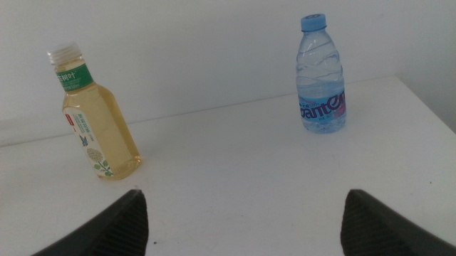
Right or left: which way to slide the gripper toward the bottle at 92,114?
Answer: Left
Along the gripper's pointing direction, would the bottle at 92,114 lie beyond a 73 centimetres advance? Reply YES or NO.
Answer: NO
